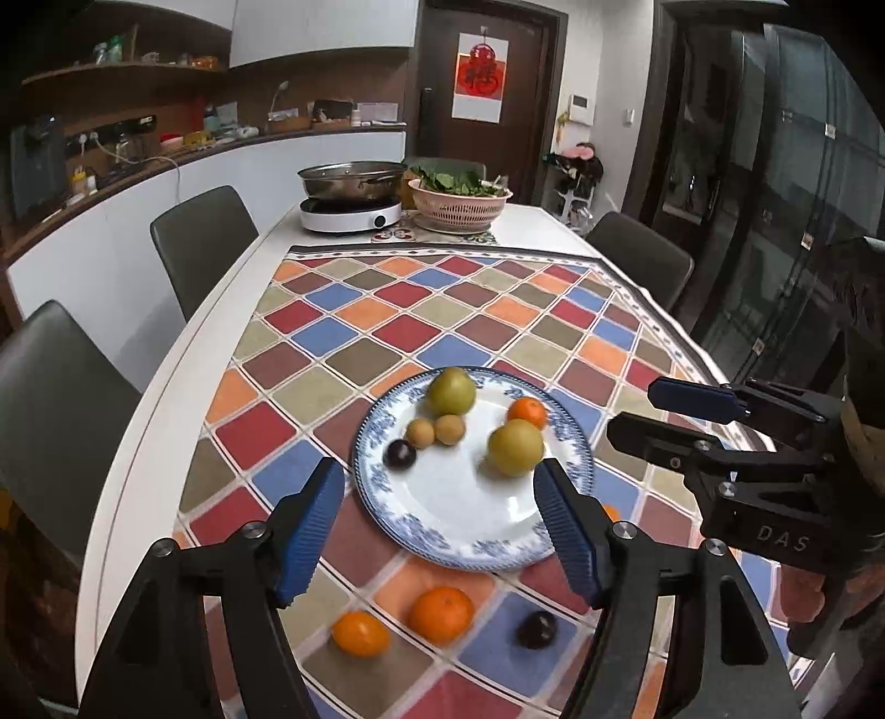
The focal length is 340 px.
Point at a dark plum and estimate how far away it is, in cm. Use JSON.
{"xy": [535, 629], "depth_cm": 17.5}
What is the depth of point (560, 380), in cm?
39.8
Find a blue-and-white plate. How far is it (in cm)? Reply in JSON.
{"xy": [443, 531], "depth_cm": 24.4}
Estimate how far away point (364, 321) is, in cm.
45.8
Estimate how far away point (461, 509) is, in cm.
26.4
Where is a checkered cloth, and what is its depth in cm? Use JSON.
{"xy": [443, 310], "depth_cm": 49.3}
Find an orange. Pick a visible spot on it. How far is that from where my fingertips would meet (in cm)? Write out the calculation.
Where the fingertips would meet: at (438, 464), depth: about 13.1 cm
Orange: at (527, 412), depth: about 31.0 cm
Ahead = object depth - fingertip depth = 31.0 - 13.1 = 17.9 cm
Right of the fingertips: about 8.3 cm
Down from the fingertips: about 0.0 cm
Straight-line distance = sqrt(ahead^2 + right^2 + down^2) = sqrt(17.9^2 + 8.3^2 + 0.0^2) = 19.7 cm
